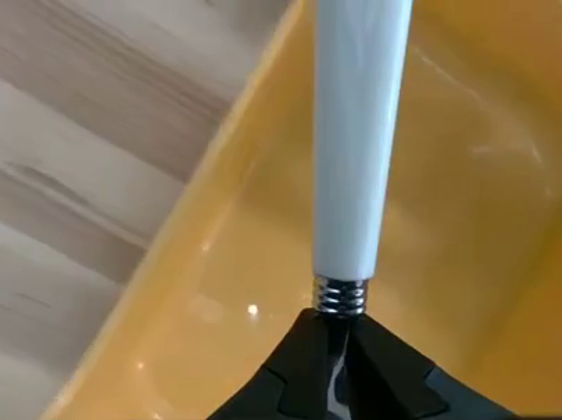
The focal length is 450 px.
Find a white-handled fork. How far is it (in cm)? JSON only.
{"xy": [358, 139], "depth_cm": 8.2}
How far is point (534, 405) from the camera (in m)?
0.152
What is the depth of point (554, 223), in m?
0.182
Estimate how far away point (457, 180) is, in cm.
17.8
